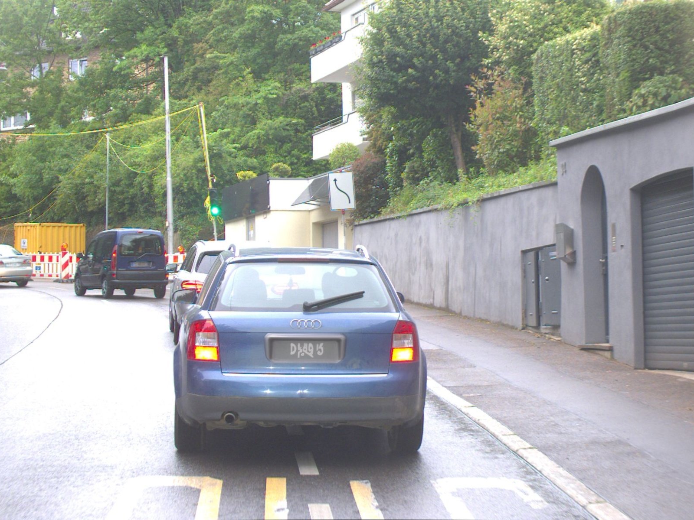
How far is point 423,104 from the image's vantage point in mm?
31531

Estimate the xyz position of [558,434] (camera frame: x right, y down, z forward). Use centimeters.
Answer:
(161, 132, 1130)

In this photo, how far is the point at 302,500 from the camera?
8.73 meters

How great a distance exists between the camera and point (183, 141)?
184ft

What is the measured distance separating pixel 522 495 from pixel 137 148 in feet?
181

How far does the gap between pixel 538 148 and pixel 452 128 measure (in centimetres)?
574

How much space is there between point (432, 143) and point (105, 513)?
25981 mm

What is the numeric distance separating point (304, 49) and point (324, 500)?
2129 inches

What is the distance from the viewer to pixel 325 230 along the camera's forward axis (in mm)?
46330

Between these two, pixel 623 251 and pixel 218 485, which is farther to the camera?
pixel 623 251

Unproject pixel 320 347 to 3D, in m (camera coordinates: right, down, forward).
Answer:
(-0.17, 0.55, 9.45)

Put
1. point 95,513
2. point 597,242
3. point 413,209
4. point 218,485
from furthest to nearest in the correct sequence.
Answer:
point 413,209 > point 597,242 > point 218,485 > point 95,513

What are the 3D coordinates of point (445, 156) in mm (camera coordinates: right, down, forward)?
(2117, -2214, 31841)

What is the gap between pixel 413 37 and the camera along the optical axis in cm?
3058

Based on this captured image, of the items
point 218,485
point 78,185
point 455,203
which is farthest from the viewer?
point 78,185

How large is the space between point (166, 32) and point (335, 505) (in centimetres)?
6041

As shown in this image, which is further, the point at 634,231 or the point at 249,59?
the point at 249,59

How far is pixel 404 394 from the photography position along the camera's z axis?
9487mm

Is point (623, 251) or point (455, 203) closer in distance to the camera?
point (623, 251)

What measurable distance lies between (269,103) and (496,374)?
1719 inches

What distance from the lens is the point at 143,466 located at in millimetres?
9899

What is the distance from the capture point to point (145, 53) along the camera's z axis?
6756 cm

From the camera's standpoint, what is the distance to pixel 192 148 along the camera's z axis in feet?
191
